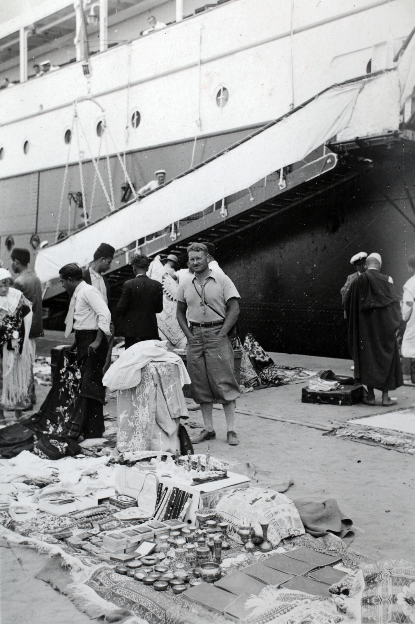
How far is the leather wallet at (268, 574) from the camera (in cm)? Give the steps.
Edge pixels: (243, 569), (293, 576)
True size ≈ 25.2 cm
Size in the image = √((293 − 243)² + (576 − 569)²) = 50 px
Focal length ≈ 580 px
Distance from the camera = focal length × true size / size in the image = 580 × 25.2 / 50 = 292.3 cm
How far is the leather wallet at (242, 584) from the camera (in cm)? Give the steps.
Edge pixels: (214, 583), (265, 586)
True size ≈ 24.2 cm
Size in the image = √((265 − 214)² + (586 − 583)²) = 51 px
Distance from the camera = focal length × true size / size in the image = 580 × 24.2 / 51 = 275.2 cm
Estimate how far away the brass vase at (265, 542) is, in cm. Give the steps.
Edge pixels: (261, 524), (267, 552)
True size ≈ 16.4 cm
Size in the image = √((267 − 261)² + (552 − 524)²) = 29 px
Distance from the camera = focal length × true size / size in the image = 580 × 16.4 / 29 = 328.0 cm
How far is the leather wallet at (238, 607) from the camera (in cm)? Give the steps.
Edge pixels: (225, 614), (249, 594)
True size ≈ 13.5 cm
Size in the image = √((249 − 225)² + (614 − 594)²) = 31 px
Distance from the camera = focal length × true size / size in the image = 580 × 13.5 / 31 = 252.6 cm
